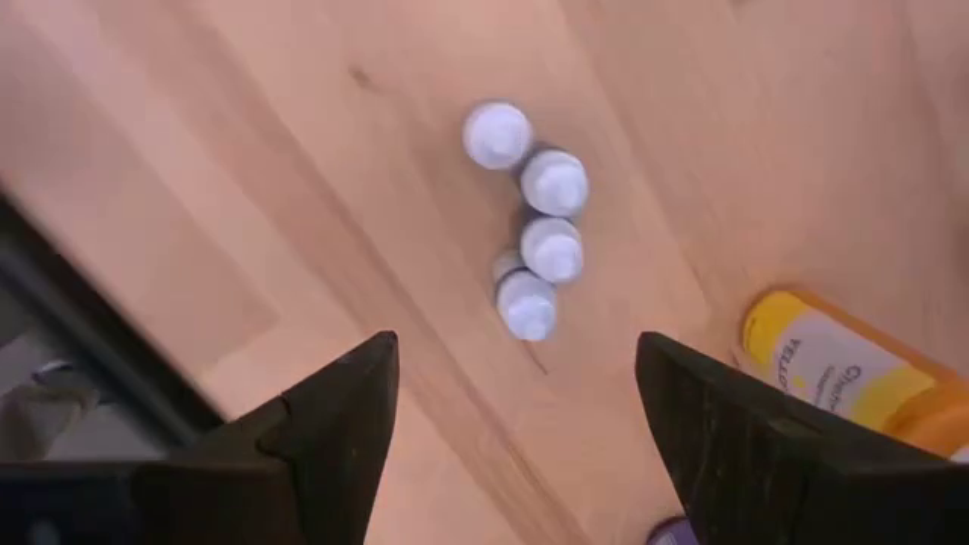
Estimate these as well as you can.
In top-left-origin pixel coordinates, is the y of the white-capped bottle @ (526,294) minus the y of the white cap @ (495,123) negative or positive?
positive
If someone viewed this photo upside down, would the tiny bottle @ (550,235) look lower than the white cap @ (495,123) to them?
no
